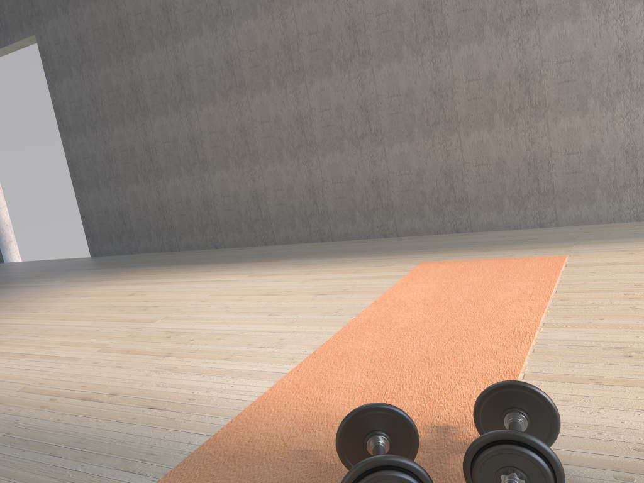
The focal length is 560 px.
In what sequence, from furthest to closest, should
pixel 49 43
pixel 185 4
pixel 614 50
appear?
pixel 49 43 > pixel 185 4 > pixel 614 50

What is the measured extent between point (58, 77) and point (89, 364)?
3612 millimetres

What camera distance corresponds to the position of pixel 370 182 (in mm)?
3752

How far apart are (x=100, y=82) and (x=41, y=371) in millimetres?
3171

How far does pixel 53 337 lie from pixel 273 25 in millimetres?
2434

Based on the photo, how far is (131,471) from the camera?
1.40 metres

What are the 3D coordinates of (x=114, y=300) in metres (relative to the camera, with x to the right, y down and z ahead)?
(-1.24, 0.35, 3.34)

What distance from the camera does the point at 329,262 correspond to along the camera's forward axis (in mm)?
3352

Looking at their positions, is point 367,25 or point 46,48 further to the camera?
point 46,48

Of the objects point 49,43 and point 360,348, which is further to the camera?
point 49,43

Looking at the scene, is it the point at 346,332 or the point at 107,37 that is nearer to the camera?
the point at 346,332

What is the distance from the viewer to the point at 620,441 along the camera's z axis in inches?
46.7

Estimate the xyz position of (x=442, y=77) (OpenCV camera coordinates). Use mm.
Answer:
(726, -987, 3362)

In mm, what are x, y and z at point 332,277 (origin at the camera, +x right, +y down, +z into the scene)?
(56, 193, 2983)

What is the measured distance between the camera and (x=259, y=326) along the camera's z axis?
2372 millimetres

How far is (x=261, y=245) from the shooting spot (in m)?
4.32

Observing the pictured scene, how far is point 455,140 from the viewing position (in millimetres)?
3413

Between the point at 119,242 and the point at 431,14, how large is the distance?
11.0ft

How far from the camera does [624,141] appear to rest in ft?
9.80

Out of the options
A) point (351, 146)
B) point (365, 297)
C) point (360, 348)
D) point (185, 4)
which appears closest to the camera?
point (360, 348)

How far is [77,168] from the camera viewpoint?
5.13m

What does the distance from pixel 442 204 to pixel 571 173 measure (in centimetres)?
77

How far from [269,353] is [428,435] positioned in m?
0.85
